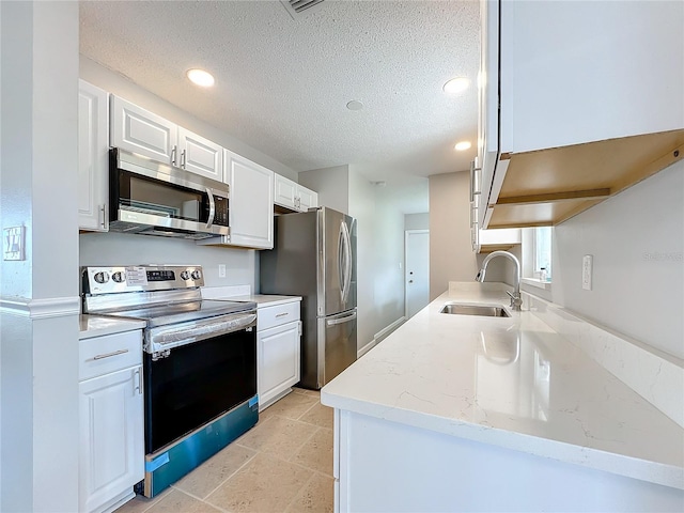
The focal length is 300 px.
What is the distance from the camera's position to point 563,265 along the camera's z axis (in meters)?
1.29

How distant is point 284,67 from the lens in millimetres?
1766

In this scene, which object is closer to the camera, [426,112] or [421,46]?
[421,46]

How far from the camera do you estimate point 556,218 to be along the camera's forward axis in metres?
1.32

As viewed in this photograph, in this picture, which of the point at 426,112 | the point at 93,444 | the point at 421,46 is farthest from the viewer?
the point at 426,112

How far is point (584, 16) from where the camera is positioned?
497 mm

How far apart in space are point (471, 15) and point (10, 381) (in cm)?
249

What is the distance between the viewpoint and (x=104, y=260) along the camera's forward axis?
1.76 m

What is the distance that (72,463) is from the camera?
113 cm

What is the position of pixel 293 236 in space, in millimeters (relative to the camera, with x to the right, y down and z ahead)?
(-463, -188, 2814)

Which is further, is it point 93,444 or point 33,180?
point 93,444

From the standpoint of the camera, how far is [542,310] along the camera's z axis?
1.54 meters

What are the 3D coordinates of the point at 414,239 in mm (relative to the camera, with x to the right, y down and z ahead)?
(1567, -360, 6422)

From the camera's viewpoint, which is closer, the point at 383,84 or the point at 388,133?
the point at 383,84

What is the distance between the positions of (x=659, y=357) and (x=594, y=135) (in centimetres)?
47

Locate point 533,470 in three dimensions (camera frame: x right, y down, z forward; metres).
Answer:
(0.35, 0.39, 0.54)

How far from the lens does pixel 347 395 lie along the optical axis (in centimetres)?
66

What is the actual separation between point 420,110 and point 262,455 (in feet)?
8.45

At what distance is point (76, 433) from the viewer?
1138 mm

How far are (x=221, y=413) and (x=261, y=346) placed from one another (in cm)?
53

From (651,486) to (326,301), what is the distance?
7.76 ft

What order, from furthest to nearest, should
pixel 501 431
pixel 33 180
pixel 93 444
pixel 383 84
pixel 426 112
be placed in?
pixel 426 112 → pixel 383 84 → pixel 93 444 → pixel 33 180 → pixel 501 431

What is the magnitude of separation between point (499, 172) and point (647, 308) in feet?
1.57
